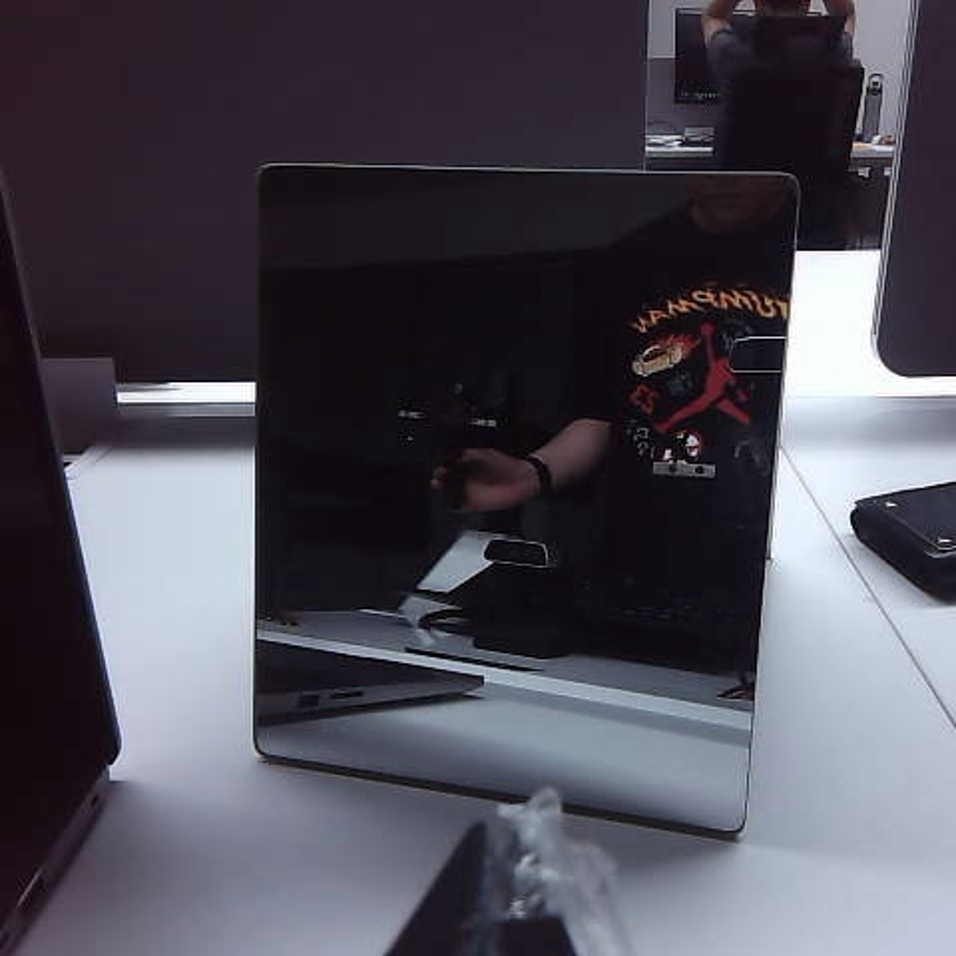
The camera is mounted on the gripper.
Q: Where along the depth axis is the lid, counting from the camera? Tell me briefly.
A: About 292 mm.
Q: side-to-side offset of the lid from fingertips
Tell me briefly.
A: 180 mm left to line up with the lid.
